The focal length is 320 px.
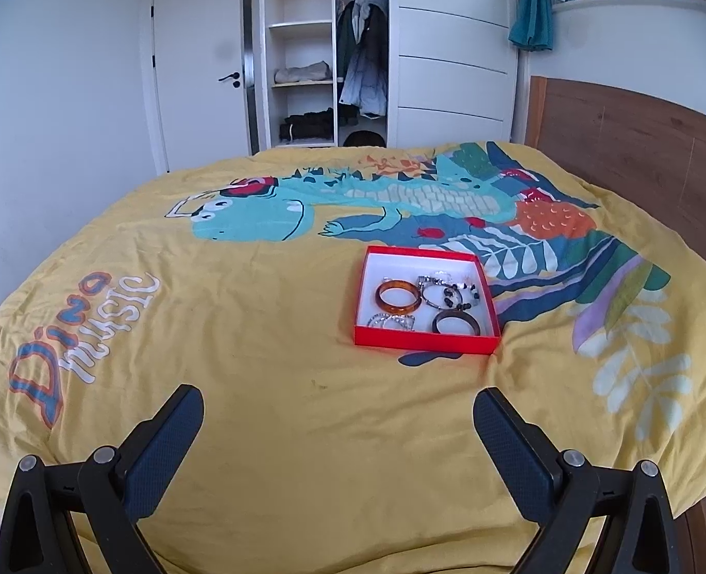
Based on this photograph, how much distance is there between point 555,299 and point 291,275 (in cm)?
47.6

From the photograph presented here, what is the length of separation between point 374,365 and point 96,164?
2.19 m

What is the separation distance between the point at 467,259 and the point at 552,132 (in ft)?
3.73

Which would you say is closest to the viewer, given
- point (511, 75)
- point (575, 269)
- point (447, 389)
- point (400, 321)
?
point (447, 389)

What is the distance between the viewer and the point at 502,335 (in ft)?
1.37

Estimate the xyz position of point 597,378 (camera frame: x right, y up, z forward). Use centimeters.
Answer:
(35.3, -12.7, 34.4)

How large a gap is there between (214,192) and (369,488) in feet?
3.21

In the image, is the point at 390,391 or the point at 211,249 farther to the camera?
the point at 211,249

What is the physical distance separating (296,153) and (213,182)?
0.38 metres

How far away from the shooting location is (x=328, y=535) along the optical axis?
0.23 metres

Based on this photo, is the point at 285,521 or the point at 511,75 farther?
the point at 511,75

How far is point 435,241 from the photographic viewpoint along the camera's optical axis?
656 mm

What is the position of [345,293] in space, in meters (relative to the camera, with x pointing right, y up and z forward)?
(-0.012, -0.010, 0.514)

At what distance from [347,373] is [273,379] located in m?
0.09

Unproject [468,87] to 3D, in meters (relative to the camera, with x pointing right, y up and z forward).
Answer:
(0.638, 1.082, 1.404)

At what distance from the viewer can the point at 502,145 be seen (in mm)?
1053

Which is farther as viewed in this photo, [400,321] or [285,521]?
[400,321]

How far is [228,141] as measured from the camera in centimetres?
196.1

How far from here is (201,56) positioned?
1589 millimetres

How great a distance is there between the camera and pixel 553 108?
1.08 metres

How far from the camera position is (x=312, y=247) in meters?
0.63

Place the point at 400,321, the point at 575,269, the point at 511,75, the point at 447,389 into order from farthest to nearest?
the point at 511,75 > the point at 575,269 > the point at 400,321 > the point at 447,389

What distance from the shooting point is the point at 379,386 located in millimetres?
370
